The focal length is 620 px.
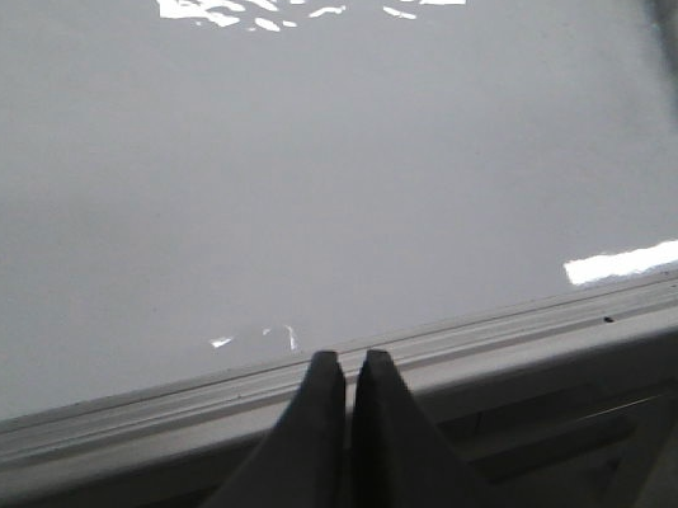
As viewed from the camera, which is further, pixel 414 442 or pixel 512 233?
pixel 512 233

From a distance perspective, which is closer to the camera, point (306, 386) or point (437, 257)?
point (306, 386)

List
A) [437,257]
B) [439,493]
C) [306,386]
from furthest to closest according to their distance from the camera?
[437,257] > [306,386] > [439,493]

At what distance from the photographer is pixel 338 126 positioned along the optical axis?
0.926ft

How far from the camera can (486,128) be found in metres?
0.303

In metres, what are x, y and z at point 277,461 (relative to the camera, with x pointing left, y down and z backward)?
(0.007, 0.025, -0.078)

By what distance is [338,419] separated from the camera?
0.092 meters

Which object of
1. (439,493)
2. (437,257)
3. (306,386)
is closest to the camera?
(439,493)

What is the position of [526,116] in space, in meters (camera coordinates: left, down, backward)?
(-0.094, -0.069, -0.309)

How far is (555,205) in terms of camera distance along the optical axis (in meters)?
0.313

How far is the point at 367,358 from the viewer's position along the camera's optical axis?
10.8 centimetres

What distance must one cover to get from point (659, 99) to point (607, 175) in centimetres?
5.4

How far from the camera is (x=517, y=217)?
1.008 ft

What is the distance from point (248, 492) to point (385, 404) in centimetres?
2.7

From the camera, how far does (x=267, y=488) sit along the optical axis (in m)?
0.072

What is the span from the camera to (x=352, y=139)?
0.284 m

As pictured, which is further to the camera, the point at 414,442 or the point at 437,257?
the point at 437,257

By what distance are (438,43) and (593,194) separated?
0.111m

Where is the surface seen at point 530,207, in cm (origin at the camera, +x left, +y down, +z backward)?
(-9.5, -2.3, -30.9)

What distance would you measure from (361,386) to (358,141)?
19.4 centimetres

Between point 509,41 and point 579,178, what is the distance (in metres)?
0.078

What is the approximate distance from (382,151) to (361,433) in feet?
0.655

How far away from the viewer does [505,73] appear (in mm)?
306
